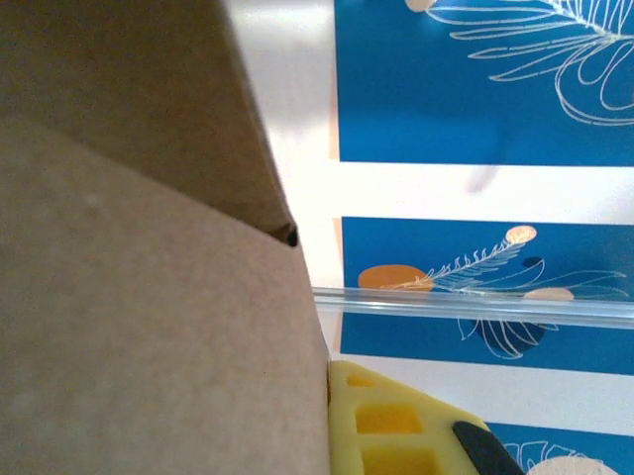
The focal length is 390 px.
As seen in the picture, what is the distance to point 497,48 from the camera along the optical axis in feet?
1.38

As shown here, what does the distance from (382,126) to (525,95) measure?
6.79 inches

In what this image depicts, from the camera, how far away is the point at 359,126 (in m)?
0.52

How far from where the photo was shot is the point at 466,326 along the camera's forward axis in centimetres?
84.1

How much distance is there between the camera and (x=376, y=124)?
516 mm

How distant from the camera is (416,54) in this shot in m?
0.43

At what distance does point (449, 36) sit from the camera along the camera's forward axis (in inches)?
16.34

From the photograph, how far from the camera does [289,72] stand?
467mm

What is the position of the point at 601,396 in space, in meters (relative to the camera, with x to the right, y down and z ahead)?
(0.544, 0.306, 0.738)

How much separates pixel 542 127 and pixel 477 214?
179mm

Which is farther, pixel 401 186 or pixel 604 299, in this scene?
pixel 604 299

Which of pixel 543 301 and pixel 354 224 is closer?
pixel 354 224

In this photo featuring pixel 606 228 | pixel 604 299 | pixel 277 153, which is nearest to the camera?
pixel 277 153

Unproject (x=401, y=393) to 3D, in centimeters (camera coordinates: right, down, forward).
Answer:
(1.6, 3.0, 7.5)

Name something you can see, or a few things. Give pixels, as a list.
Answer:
- cardboard [149,297]

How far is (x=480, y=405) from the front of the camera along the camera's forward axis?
0.75 m

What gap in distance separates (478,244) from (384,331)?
28.1cm

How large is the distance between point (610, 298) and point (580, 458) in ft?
1.06
